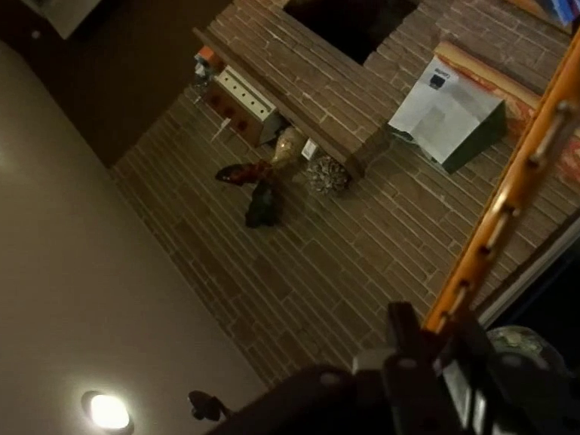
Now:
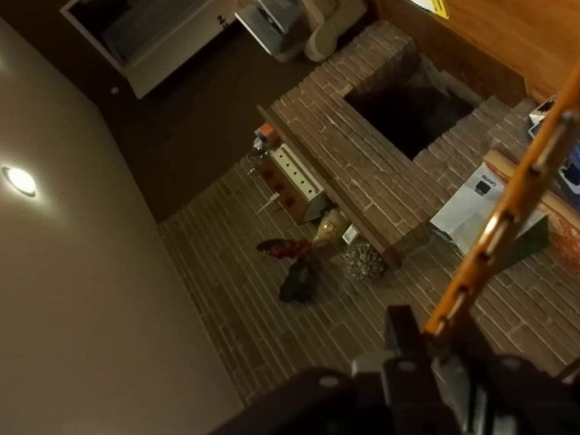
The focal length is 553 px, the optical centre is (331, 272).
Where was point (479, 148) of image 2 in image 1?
[429, 44]
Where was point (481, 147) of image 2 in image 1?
[431, 41]
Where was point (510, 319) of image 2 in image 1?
[476, 210]
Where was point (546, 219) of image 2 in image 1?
[503, 104]
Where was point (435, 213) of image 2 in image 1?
[392, 115]
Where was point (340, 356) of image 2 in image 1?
[315, 272]
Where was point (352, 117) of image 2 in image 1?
[295, 28]
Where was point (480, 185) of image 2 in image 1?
[434, 80]
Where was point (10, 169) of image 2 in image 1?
out of view
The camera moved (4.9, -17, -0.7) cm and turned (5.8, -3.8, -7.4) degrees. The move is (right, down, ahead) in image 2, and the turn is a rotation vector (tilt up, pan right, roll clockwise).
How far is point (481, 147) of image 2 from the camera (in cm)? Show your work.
In image 1: (431, 41)
Lens distortion: small
Corrected for the turn = (431, 41) rotated by (-5.8, 3.8, 7.4) degrees = (490, 118)
Disparity in y = 118 - 147 = -29 px
Pixels from centre = 118 - 272 = -154 px
Depth = (focal length * move down - pixels from centre * move ahead) / disparity = (553 * (-17) - (-154) * (-0.7)) / (-29) = (-9401 - 107.8) / (-29) = -9508.8 / (-29) = 327.9 cm
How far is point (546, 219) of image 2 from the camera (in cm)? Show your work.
In image 1: (503, 104)
Lens distortion: small
Corrected for the turn = (503, 104) rotated by (-5.8, 3.8, 7.4) degrees = (556, 186)
Disparity in y = 186 - 219 = -33 px
Pixels from centre = 186 - 272 = -86 px
Depth = (focal length * move down - pixels from centre * move ahead) / disparity = (553 * (-17) - (-86) * (-0.7)) / (-33) = (-9401 - 60.2) / (-33) = -9461.2 / (-33) = 286.7 cm
